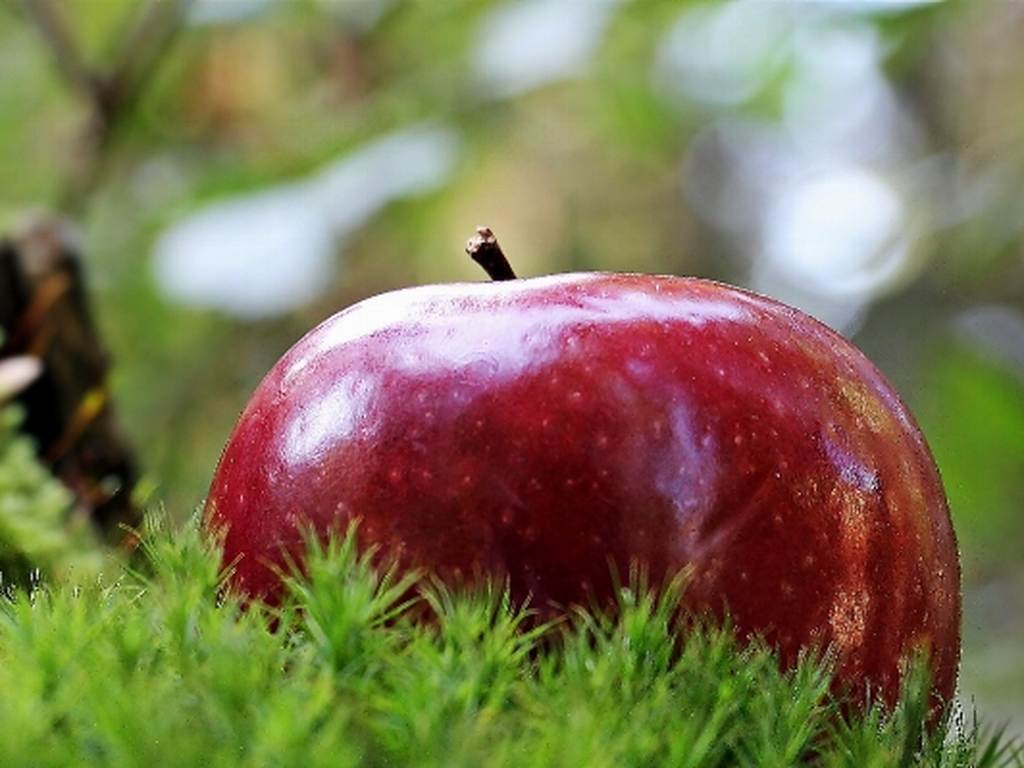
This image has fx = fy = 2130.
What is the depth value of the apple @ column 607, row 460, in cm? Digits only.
22.2
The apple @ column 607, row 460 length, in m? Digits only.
0.076
